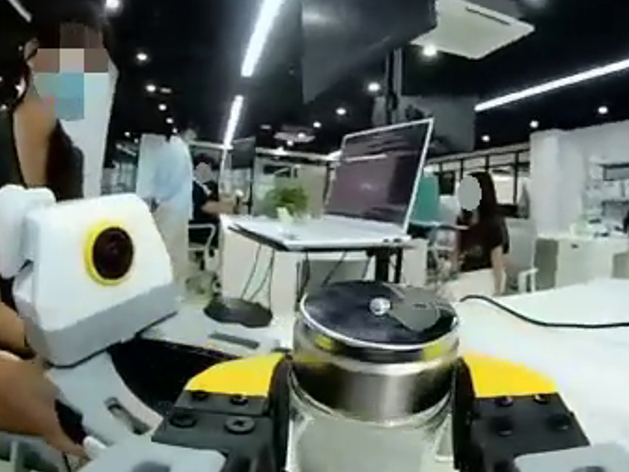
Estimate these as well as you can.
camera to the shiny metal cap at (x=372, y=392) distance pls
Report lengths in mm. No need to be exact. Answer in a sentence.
The range from the camera to the shiny metal cap at (x=372, y=392) is 92 mm.

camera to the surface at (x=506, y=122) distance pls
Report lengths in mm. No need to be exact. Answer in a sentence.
The range from the camera to the surface at (x=506, y=122) is 5191 mm.

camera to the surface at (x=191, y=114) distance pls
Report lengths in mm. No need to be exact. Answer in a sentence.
The range from the camera to the surface at (x=191, y=114) is 5930 mm.

